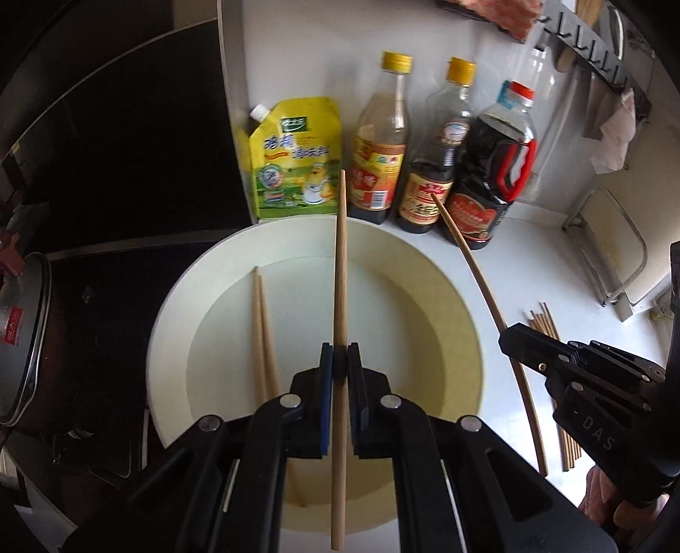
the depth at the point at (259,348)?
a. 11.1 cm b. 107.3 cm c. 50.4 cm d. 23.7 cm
d. 23.7 cm
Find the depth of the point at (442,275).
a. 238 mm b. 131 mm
a. 238 mm
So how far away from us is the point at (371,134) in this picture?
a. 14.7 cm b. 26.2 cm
b. 26.2 cm
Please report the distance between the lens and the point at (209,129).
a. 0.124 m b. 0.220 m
b. 0.220 m
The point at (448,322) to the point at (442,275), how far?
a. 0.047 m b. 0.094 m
a. 0.047 m
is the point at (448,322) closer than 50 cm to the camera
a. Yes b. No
a. Yes
